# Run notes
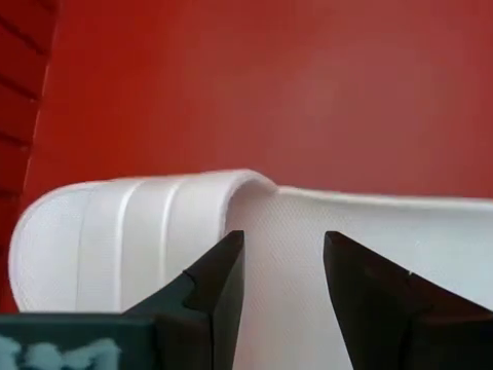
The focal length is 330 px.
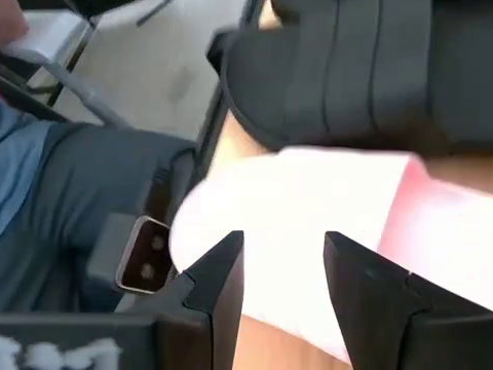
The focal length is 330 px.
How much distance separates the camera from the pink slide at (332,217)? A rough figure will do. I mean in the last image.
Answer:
156 millimeters
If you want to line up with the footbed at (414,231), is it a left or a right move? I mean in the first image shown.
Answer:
right
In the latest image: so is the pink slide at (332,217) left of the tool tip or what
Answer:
no
